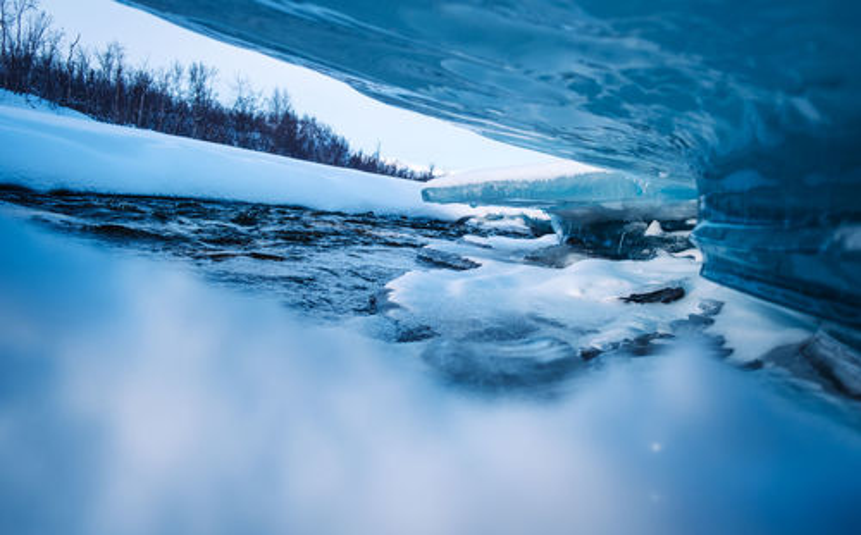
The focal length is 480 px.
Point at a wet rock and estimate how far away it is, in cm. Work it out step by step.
Pixel: (445, 260)
Opposite edges: (417, 253), (479, 265)
Size in the image = sqrt((479 - 417)**2 + (265 - 253)**2) = 63 px
Actual size ~ 26.6 cm
Depth = focal length * actual size / size in the image = 480 * 26.6 / 63 = 202.7 cm
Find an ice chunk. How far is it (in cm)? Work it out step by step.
Pixel: (570, 193)
Opposite edges: (429, 183), (694, 200)
Size in the image = sqrt((694 - 429)**2 + (200 - 183)**2) = 266 px
Actual size ~ 128.0 cm
Depth = focal length * actual size / size in the image = 480 * 128.0 / 266 = 231.0 cm
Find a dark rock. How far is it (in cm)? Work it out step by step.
Pixel: (656, 296)
Opposite edges: (622, 300), (684, 293)
Size in the image = sqrt((684 - 622)**2 + (300 - 293)**2) = 62 px
Actual size ~ 18.3 cm
Depth = focal length * actual size / size in the image = 480 * 18.3 / 62 = 141.7 cm
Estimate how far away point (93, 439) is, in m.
0.65
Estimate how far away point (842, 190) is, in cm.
86.7
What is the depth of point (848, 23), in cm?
69.7
